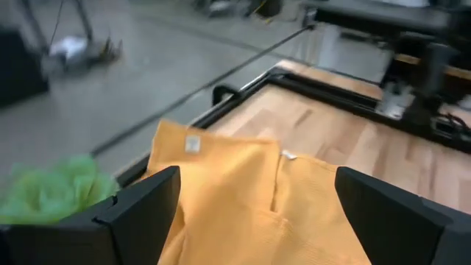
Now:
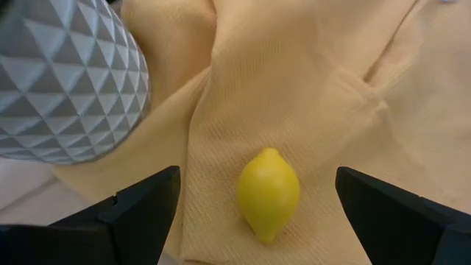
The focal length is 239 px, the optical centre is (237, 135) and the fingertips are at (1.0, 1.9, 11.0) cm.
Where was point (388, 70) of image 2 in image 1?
[280, 201]
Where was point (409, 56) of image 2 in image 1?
[287, 190]
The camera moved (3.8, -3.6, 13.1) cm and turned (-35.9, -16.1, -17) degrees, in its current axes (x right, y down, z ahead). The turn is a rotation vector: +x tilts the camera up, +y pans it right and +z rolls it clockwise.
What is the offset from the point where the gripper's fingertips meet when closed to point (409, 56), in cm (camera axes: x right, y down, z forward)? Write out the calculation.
Match in image 1: (287, 190)
Lens distortion: small, but the point shifts too little to triangulate reliably
Estimated depth ≈ 20.7 cm
Right of the camera ≈ 15.1 cm
Down from the camera ≈ -6.9 cm
Offset = (right, down, depth) - fingertips = (15.1, -6.9, 20.7) - (1.0, 1.9, 11.0) = (14.1, -8.8, 9.7) cm
If I closed now, would that point be between the fingertips? no
